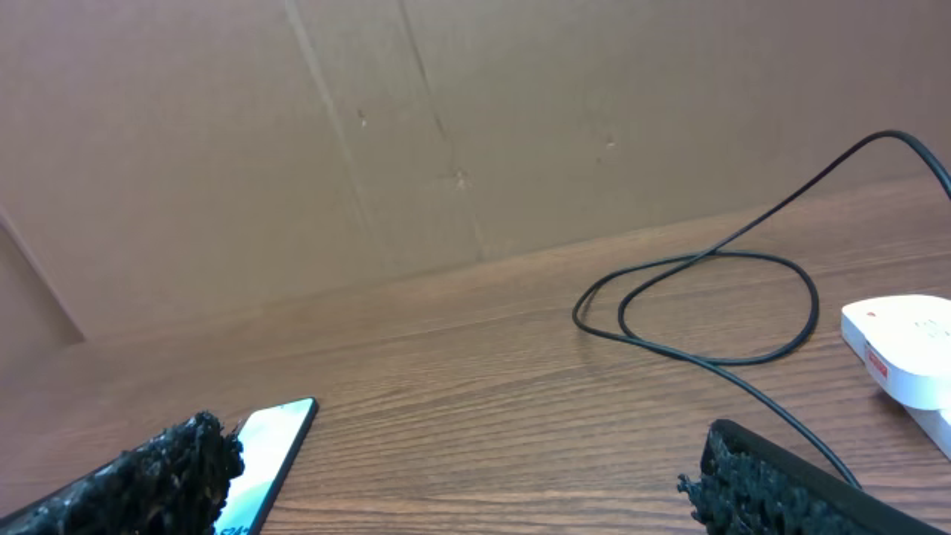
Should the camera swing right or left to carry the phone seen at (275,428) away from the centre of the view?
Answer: right
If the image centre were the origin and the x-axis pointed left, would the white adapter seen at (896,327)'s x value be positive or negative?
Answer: negative
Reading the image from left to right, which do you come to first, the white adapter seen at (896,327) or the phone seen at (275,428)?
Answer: the phone
